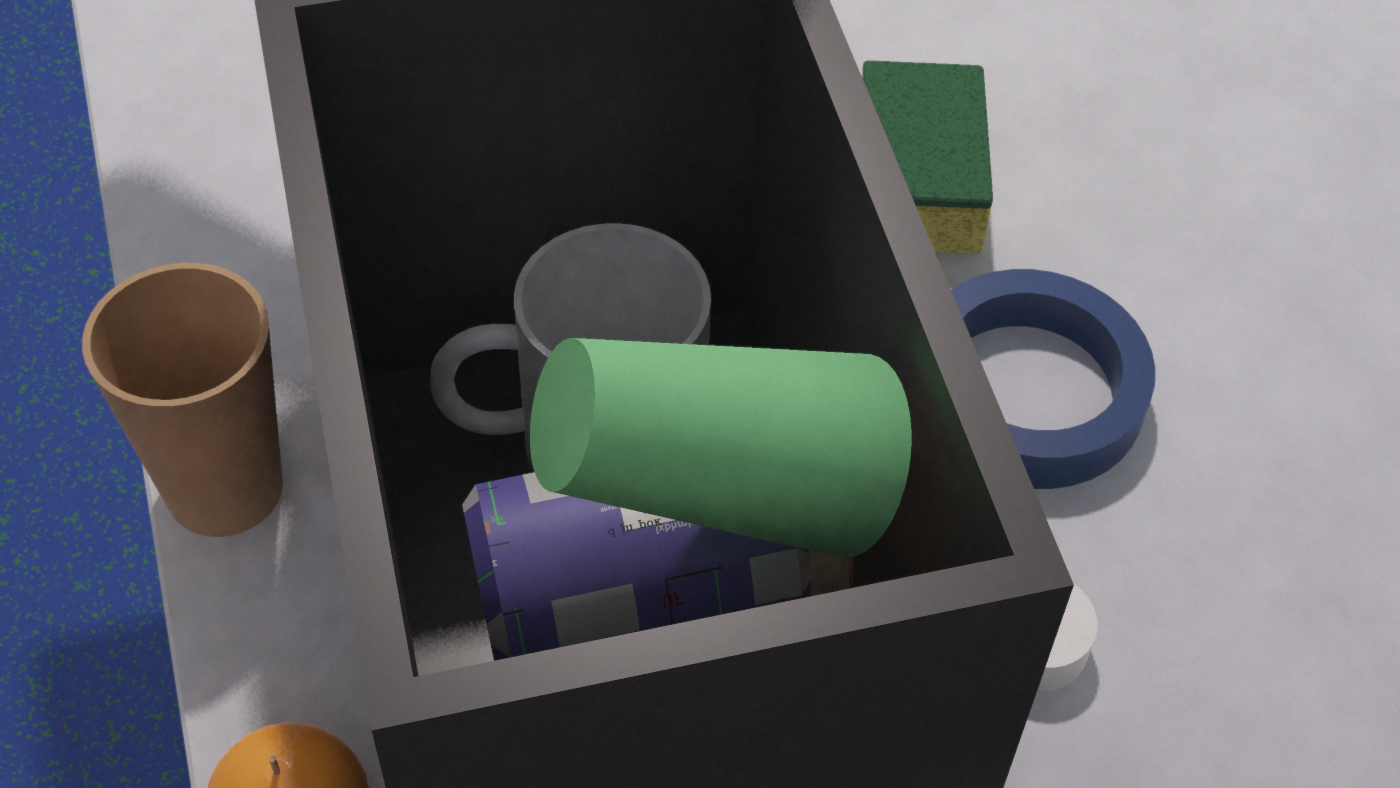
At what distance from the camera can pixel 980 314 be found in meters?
0.871

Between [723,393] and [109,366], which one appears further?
[109,366]

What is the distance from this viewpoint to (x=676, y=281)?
791 millimetres

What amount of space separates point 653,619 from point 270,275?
12.75 inches

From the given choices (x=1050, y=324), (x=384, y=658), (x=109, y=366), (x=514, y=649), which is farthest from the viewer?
(x=1050, y=324)

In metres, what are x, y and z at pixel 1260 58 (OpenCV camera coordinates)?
(0.289, -0.173, 0.997)

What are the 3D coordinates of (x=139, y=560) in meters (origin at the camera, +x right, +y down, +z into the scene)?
(-0.435, 0.129, 1.499)

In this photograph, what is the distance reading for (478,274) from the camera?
0.821 meters

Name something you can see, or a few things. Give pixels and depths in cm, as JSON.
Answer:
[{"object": "sponge", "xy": [938, 144], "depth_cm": 90.2}]

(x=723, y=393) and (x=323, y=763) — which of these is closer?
(x=723, y=393)

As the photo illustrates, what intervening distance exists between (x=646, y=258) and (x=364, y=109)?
13.3cm

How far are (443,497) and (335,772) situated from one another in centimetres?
15.8

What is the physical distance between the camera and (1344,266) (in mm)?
914

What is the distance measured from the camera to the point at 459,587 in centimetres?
79.4

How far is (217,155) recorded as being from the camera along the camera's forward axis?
93.9cm

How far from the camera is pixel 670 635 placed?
0.536 m

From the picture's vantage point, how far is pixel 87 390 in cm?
159.5

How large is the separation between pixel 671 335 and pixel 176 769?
29.18 inches
